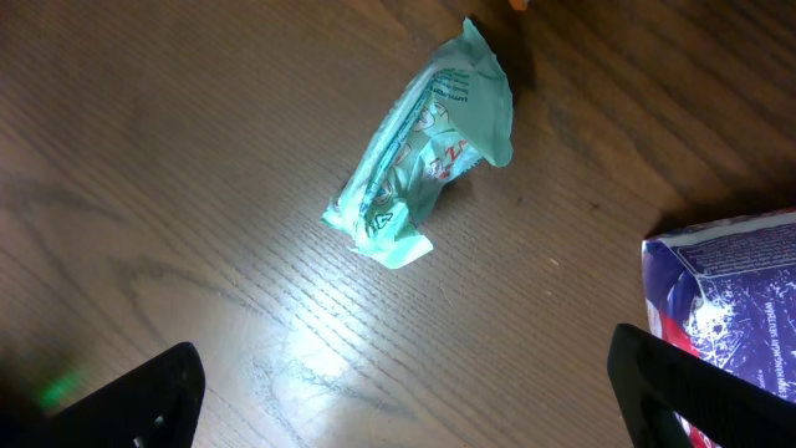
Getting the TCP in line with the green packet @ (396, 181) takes 0mm right and 13mm up.
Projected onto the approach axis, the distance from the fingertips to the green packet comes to 100mm.
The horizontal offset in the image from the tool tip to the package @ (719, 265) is 131mm right.
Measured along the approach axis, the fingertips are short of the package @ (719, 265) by 69mm.
